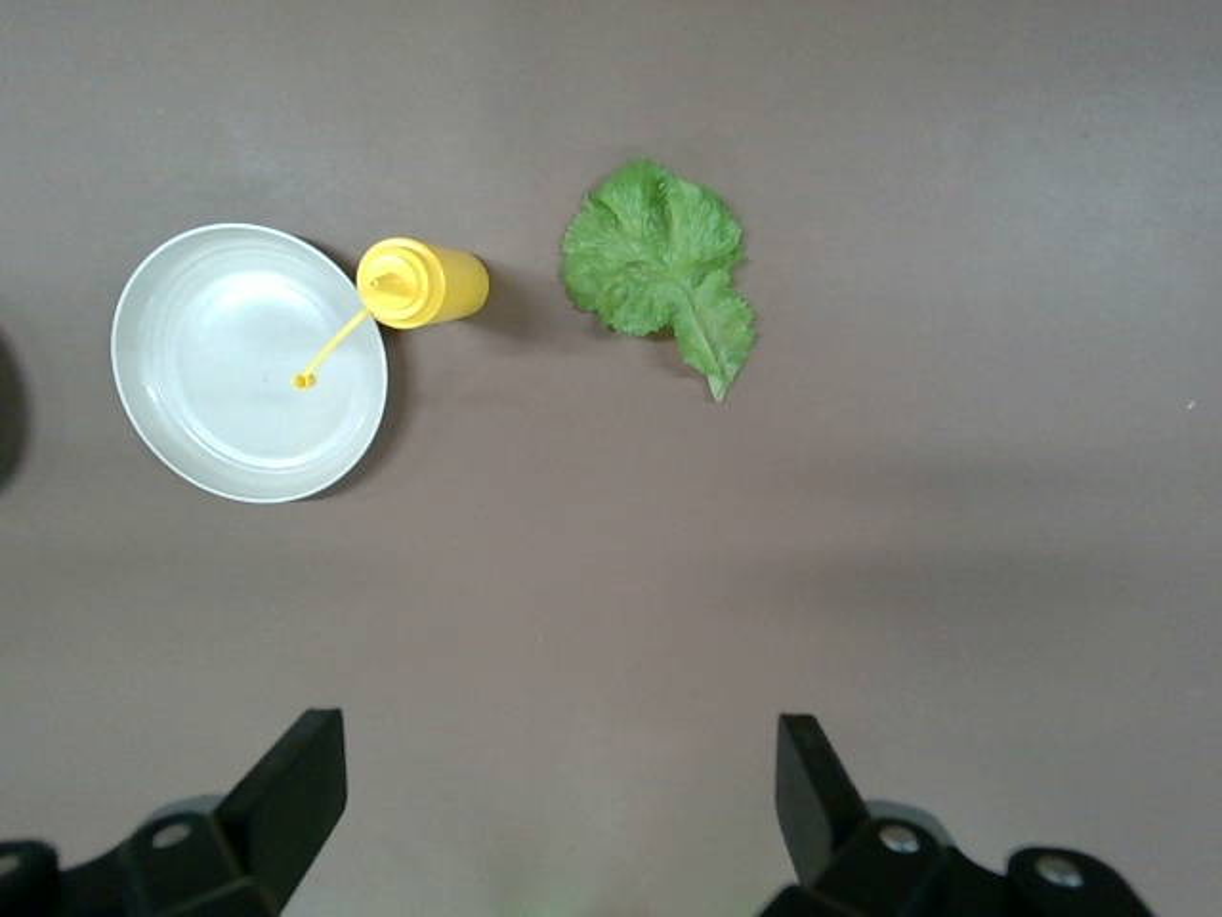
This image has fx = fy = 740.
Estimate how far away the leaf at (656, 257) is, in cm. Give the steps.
Actual size ≈ 14.1 cm
Opposite edges: (582, 208), (750, 320)
Apparent size = √((750 − 582)² + (320 − 208)²) = 202 px
Distance from the camera = focal length × actual size ÷ apparent size = 740 × 14.1 ÷ 202 = 51.7 cm
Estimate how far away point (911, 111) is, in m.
0.495
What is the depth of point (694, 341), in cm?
51.6
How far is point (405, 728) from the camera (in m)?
0.612
